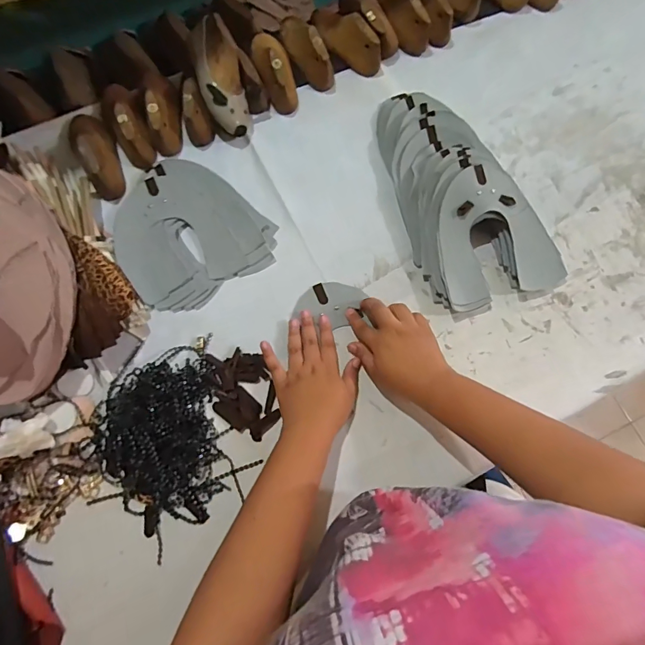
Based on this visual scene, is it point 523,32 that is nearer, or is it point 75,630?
point 75,630

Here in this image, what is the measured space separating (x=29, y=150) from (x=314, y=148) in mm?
382

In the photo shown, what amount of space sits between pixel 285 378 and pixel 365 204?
0.266 metres

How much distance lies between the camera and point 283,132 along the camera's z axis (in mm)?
596

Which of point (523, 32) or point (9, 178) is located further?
point (523, 32)

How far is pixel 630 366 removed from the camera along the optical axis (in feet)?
1.646

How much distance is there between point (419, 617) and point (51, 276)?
0.438 meters

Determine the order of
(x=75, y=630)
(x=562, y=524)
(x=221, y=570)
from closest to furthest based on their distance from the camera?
(x=562, y=524)
(x=221, y=570)
(x=75, y=630)

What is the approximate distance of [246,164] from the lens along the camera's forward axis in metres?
0.567

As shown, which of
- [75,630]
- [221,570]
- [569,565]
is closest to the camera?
[569,565]

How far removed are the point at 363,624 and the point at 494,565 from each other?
6.8 centimetres

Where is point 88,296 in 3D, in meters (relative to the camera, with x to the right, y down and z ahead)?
(-0.254, -0.028, 0.447)

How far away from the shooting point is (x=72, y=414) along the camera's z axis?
1.519 ft

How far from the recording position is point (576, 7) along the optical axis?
2.226 feet

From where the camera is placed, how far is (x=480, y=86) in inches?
24.91

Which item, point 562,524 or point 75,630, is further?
point 75,630

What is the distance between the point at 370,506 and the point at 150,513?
24.3cm

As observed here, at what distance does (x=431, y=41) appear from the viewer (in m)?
0.632

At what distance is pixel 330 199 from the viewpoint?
0.568 meters

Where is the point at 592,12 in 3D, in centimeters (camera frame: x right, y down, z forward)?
(44.4, -51.0, 68.0)

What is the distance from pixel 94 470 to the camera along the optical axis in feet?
1.476

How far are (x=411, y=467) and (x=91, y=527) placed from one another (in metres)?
0.347

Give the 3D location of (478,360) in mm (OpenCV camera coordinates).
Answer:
(189, 46, 501)
